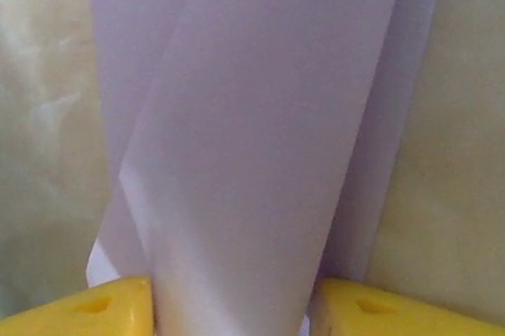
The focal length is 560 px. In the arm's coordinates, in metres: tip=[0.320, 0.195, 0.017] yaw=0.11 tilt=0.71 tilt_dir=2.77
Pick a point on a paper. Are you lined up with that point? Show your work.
Paper: pixel (266, 160)
Going straight down, the gripper lands at: (240, 304)
Offset right in the image ≈ 0.006 m
Offset up in the image ≈ 0.026 m
Image right, in the arm's axes = (cos(yaw), sin(yaw)) = (cos(0.11), sin(0.11)) = (0.994, 0.110)
Image up, in the arm's axes = (-sin(yaw), cos(yaw)) = (-0.110, 0.994)
Move = offset right × image right + offset up × image up = 0.006 × (0.994, 0.110) + 0.026 × (-0.110, 0.994) = (0.003, 0.027) m
Goal = tip + move = (0.320, 0.195) + (0.003, 0.027) = (0.323, 0.222) m
Distance to move = √(0.003² + 0.027²) = 0.027 m
Lined up (within 0.02 m)? 0.027 ≥ 0.02, so no
